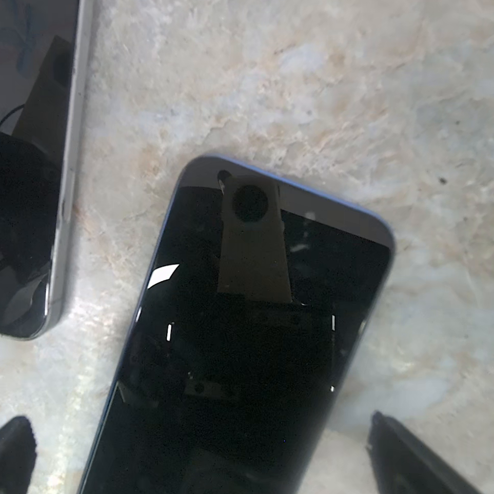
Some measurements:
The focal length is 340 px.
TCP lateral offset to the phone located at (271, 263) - Right by 2.3 cm
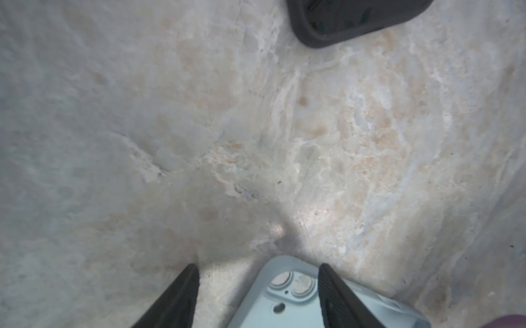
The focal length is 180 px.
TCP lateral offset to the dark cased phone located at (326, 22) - Right by 3.1 cm
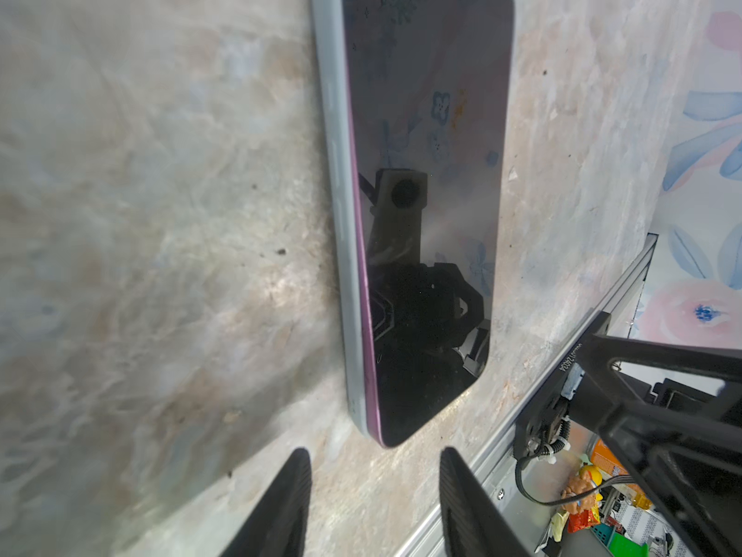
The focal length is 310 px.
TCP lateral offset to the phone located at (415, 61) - Right by 1.3 cm
